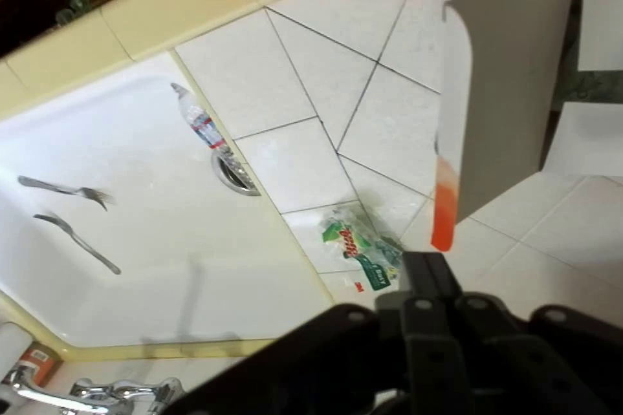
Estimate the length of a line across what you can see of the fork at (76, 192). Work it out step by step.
Physical span ~ 19.7 cm
Edges: (20, 175), (112, 203)
Span in the image = sqrt((112 - 20)**2 + (203 - 175)**2) = 96 px
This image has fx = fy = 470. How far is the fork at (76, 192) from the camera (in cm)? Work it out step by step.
Distance from the camera = focal length * physical span / span in the image = 470 * 19.7 / 96 = 96.4 cm
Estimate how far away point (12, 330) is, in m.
1.056
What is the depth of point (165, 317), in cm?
96.8
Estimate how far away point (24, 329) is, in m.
1.080
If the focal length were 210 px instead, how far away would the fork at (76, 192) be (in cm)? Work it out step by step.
Distance from the camera = focal length * physical span / span in the image = 210 * 19.7 / 96 = 43.1 cm
